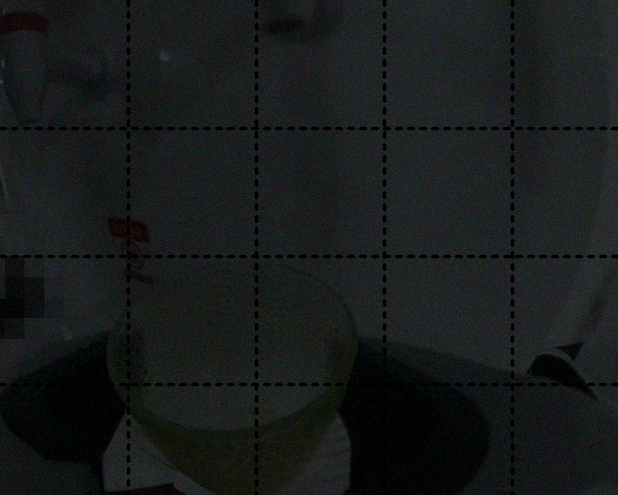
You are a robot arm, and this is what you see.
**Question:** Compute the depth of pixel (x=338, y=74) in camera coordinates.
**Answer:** 88 millimeters

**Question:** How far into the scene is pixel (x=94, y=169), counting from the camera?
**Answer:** 110 millimeters

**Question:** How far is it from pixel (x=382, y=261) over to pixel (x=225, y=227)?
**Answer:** 77 millimeters

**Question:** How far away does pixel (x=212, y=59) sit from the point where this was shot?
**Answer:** 85 millimeters

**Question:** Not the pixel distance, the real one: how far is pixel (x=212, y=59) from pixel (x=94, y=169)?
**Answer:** 101 millimeters

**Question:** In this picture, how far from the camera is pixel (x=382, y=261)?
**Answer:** 119 millimeters

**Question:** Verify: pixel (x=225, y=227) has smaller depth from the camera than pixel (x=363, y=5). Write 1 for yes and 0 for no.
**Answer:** 0

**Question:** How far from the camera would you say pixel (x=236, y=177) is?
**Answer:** 107 millimeters

